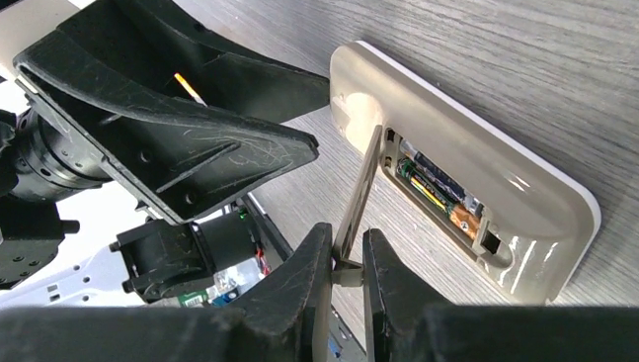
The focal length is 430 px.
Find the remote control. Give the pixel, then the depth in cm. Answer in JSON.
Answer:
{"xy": [528, 201], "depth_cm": 11.7}

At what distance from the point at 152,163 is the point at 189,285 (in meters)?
0.29

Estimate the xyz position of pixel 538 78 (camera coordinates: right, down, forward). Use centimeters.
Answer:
(6.5, -3.0, 12.1)

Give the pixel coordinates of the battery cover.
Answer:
(359, 191)

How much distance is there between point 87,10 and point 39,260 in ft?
0.58

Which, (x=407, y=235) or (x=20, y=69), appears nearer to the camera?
(x=20, y=69)

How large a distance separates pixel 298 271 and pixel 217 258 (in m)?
0.42

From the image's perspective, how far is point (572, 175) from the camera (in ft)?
0.40

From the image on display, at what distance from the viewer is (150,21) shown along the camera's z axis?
0.22m

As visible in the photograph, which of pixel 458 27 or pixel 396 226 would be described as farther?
pixel 396 226

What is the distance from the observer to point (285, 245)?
45.7 cm

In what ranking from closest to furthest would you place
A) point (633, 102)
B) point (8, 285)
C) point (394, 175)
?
point (633, 102), point (394, 175), point (8, 285)

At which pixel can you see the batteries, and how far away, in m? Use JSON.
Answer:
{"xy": [431, 189], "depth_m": 0.155}

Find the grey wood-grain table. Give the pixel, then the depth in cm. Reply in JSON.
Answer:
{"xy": [627, 33], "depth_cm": 9.5}

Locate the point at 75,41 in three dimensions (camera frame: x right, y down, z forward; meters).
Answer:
(-0.109, -0.063, 0.202)

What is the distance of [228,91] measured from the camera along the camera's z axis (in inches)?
9.35

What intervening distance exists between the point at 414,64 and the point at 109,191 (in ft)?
2.33

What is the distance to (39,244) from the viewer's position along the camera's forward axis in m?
0.29

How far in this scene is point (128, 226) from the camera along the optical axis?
800 mm

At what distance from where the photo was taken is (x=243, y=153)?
206mm

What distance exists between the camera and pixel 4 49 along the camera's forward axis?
19.2 cm
